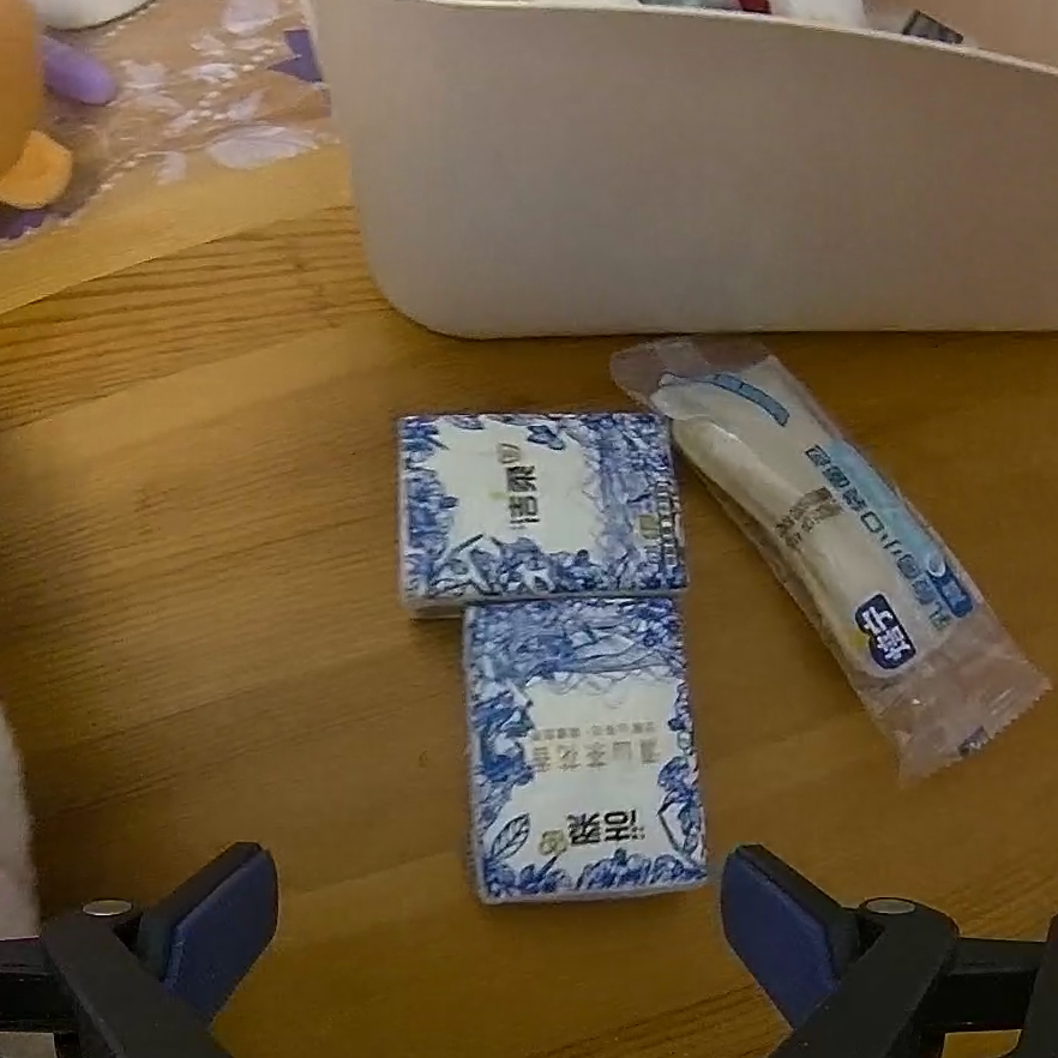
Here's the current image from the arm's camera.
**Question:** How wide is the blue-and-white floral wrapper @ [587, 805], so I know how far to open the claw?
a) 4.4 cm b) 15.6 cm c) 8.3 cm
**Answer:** a) 4.4 cm

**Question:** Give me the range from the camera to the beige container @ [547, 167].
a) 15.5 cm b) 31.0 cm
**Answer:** a) 15.5 cm

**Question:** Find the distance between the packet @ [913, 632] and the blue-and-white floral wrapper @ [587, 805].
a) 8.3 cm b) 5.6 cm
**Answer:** a) 8.3 cm

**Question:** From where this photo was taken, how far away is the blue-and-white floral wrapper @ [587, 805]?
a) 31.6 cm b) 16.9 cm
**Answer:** b) 16.9 cm

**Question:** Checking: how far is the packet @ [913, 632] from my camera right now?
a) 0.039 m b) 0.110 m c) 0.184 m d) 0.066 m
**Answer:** c) 0.184 m

